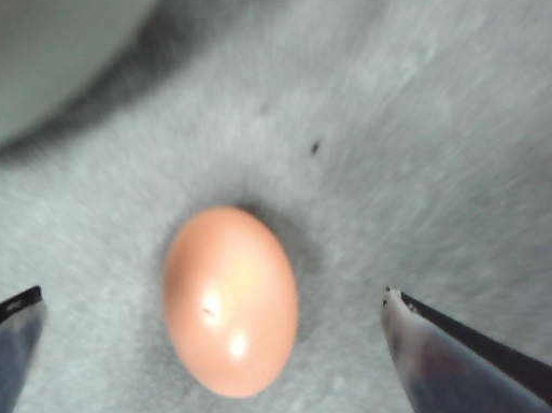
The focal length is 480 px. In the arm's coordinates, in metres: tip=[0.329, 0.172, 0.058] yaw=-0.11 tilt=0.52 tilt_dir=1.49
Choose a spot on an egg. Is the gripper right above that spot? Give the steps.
Egg: pixel (230, 298)
Where the gripper would land: (216, 297)
Offset right in the picture ≈ 0.005 m
Offset up in the picture ≈ 0.000 m
Picture right, in the arm's axes = (cos(yaw), sin(yaw)) = (cos(-0.11), sin(-0.11)) = (0.994, -0.110)
Picture up, in the arm's axes = (-sin(yaw), cos(yaw)) = (0.110, 0.994)
Move = offset right · picture right + offset up · picture up = 0.005 · (0.994, -0.110) + 0.000 · (0.110, 0.994) = (0.005, -0.001) m
Goal = tip + move = (0.329, 0.172) + (0.005, -0.001) = (0.334, 0.171) m
Distance to move = √(0.005² + (-0.001)²) = 0.005 m
Lined up (within 0.02 m)? 0.005 < 0.02, so yes
